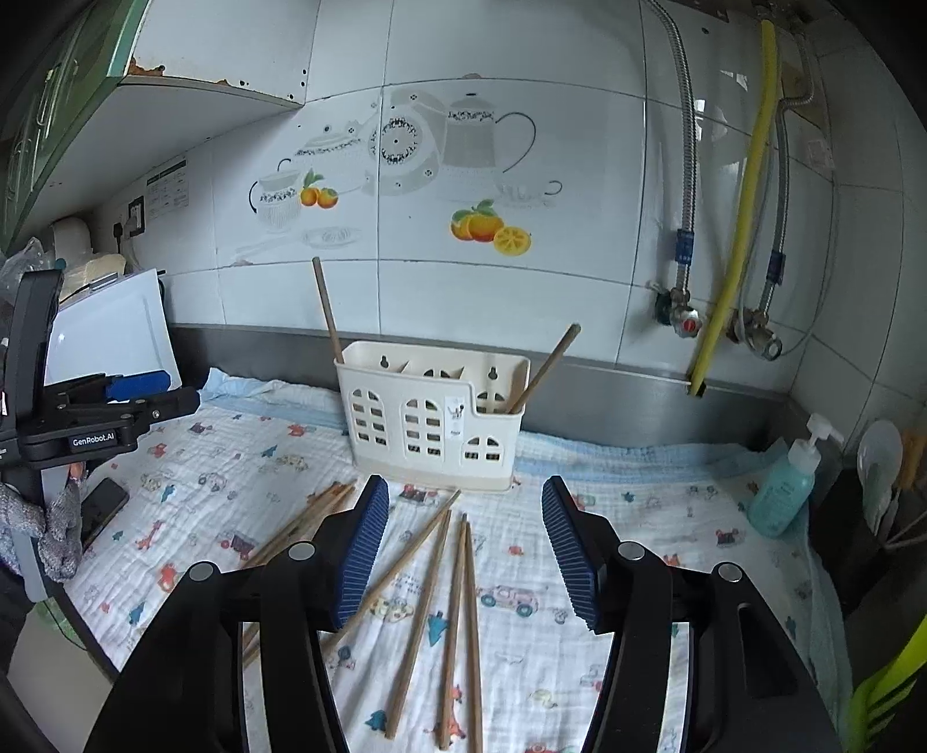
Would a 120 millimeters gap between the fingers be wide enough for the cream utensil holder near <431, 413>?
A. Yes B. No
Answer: B.
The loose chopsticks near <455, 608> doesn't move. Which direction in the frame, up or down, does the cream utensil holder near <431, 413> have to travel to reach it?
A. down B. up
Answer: A.
